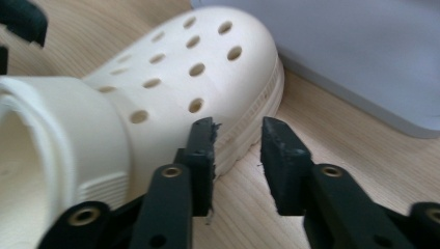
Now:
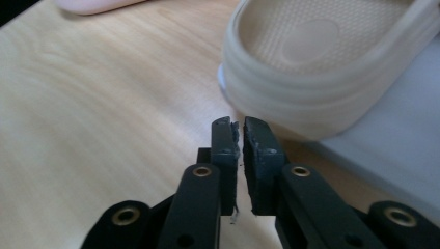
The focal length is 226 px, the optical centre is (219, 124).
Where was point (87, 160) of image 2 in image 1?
[98, 55]
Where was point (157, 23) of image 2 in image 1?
out of view
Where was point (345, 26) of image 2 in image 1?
out of view
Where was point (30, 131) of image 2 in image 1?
[57, 40]
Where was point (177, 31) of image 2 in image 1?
out of view
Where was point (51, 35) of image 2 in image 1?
out of view
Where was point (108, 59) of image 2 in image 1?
out of view
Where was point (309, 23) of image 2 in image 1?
out of view
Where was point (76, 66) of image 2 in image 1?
out of view
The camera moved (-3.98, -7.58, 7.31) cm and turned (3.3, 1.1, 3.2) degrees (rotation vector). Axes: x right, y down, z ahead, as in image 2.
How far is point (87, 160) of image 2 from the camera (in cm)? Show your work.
In image 1: (98, 55)
Lens distortion: small
Corrected for the turn = (98, 55) rotated by (-3.3, -1.1, -3.2) degrees = (91, 75)
Shift in y = 75 - 160 = -85 px
Pixels from centre = 75 - 124 = -49 px
Depth = (focal length × move down - pixels from centre × move ahead) / shift = (226 × (-7.58) - (-49) × 7.31) / (-85) = (-1713.08 - (-358.19)) / (-85) = -1354.89 / (-85) = 15.9 cm
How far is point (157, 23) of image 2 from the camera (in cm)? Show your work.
In image 1: out of view, so can't triangulate
Estimated depth ≈ 21.9 cm
